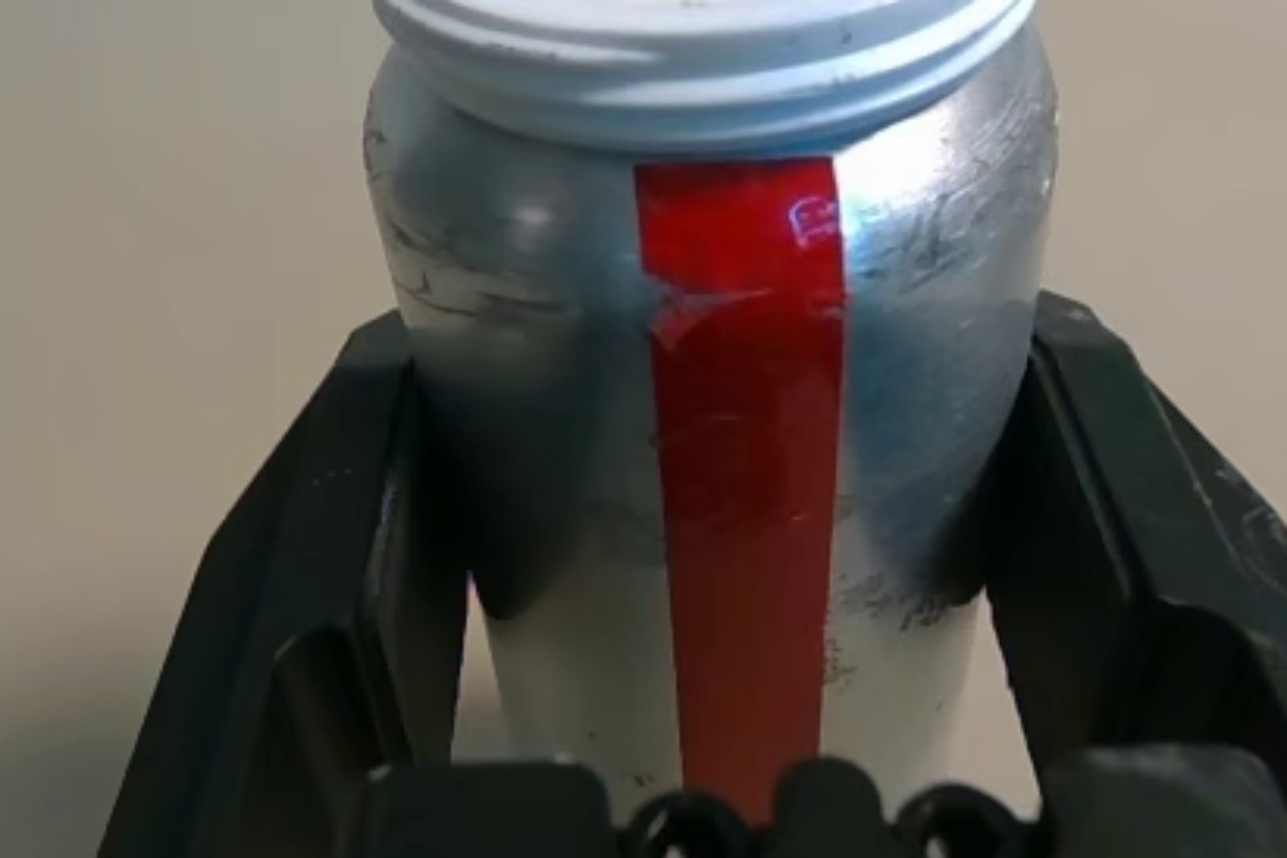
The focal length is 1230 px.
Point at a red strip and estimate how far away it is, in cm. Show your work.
Position in the image: (740, 239)
Edges: (660, 495), (835, 481)
Size in the image = √((835 - 660)² + (495 - 481)²) = 176 px
Actual size ≈ 1.2 cm
Depth = focal length · actual size / size in the image = 1230 · 1.2 / 176 = 8.4 cm
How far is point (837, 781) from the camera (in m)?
0.06
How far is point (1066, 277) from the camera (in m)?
0.24
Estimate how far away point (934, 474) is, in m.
0.09
